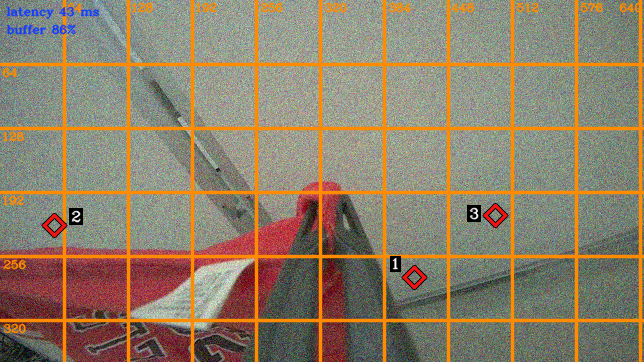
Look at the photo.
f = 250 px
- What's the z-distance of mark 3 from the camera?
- 499 mm
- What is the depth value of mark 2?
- 532 mm
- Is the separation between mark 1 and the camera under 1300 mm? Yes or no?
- yes
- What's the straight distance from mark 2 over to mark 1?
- 837 mm
